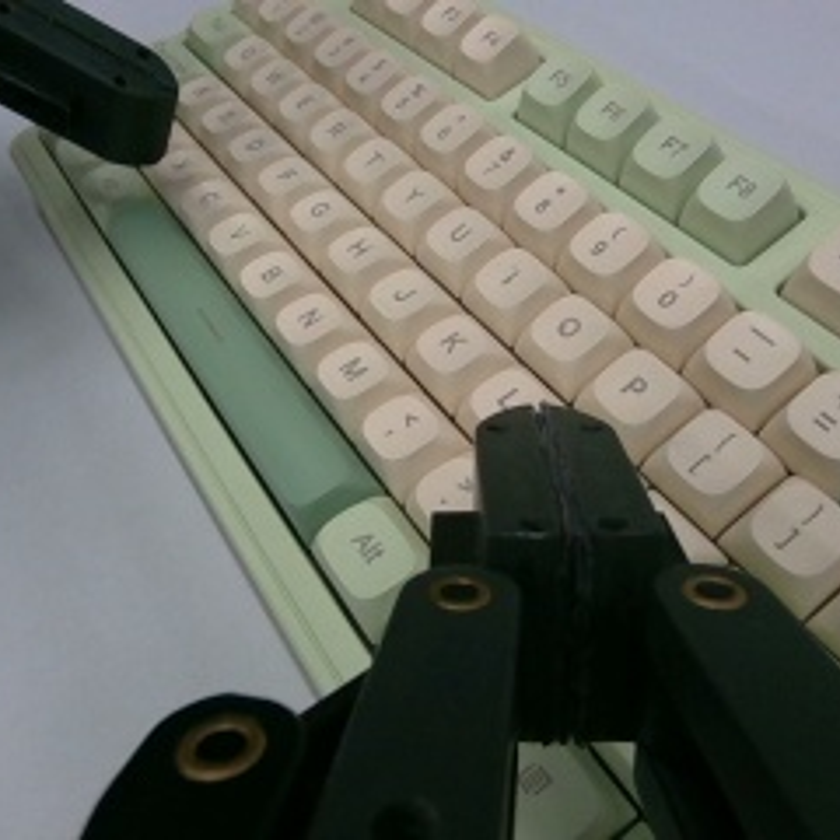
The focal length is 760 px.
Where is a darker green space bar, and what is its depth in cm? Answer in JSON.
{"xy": [316, 474], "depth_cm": 14.3}
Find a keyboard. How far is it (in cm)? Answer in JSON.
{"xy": [439, 236], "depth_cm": 16.8}
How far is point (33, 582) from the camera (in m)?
0.174
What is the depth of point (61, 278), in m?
0.235
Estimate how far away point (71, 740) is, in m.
0.151
